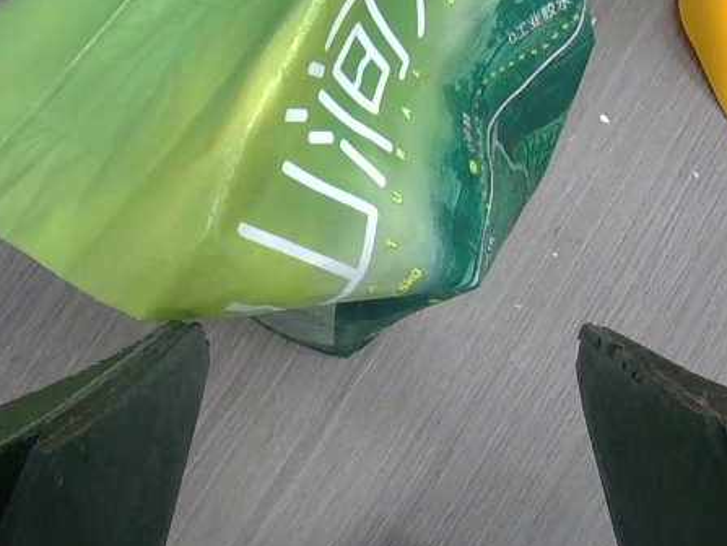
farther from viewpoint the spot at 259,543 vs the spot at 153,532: the spot at 259,543
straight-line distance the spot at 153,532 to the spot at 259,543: 230 millimeters
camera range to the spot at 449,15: 193 millimeters
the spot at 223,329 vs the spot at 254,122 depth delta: 186 millimeters
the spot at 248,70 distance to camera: 145 millimeters
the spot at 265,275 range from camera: 151 millimeters
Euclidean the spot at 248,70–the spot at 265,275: 47 millimeters
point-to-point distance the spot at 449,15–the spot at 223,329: 200 millimeters
